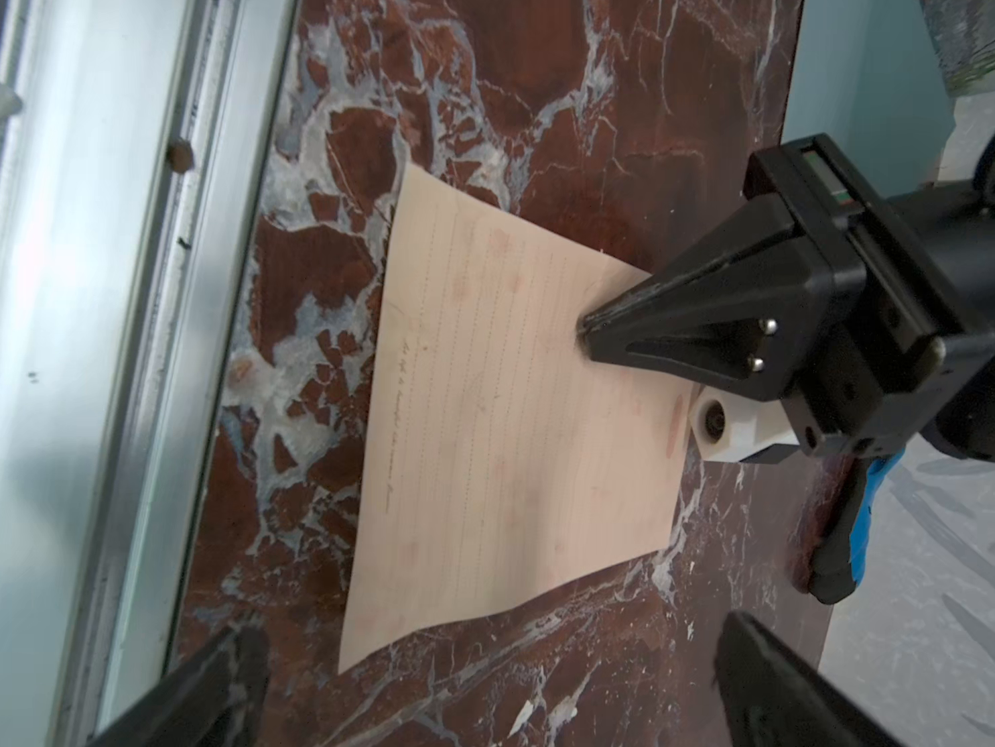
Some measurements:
<question>How far apart sideways are the gripper tips and the paper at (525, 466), and in what direction (inches)? Answer in a sentence.</question>
<answer>I need to move sideways to line up with the paper, and the move is 0.5 inches right.</answer>
<question>How far forward is the paper, measured from the fingertips along where the gripper points (inches)? Answer in a sentence.</question>
<answer>Looking down the gripper's axis, the fingertips are behind the paper by 3.5 inches.</answer>
